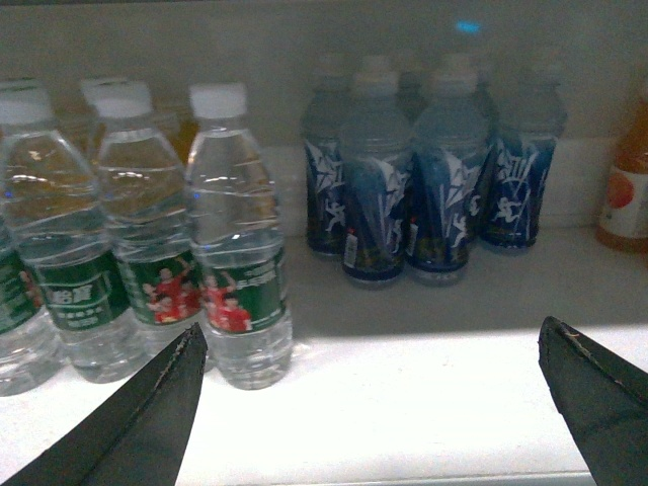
The spot at (163, 420) is less than 4 centimetres from camera, true?
Nope

Which object has the greater depth, the spot at (3, 86) or the shelf at (405, 404)? Reply in plain English.
Of the spot at (3, 86) and the shelf at (405, 404), the one with the larger depth is the shelf at (405, 404).

the spot at (218, 250) or the spot at (238, 360) nearer to camera
Reply in plain English.
Of the spot at (218, 250) and the spot at (238, 360), the lower depth value goes to the spot at (218, 250).

what depth is the spot at (38, 373) at
(in cm) Reply in plain English.
The spot at (38, 373) has a depth from the camera of 32.4 centimetres.

What depth does the camera see the spot at (118, 344) at (cm)? Reply in plain English.
Relative to the camera, the spot at (118, 344) sits at a depth of 32.1 centimetres.

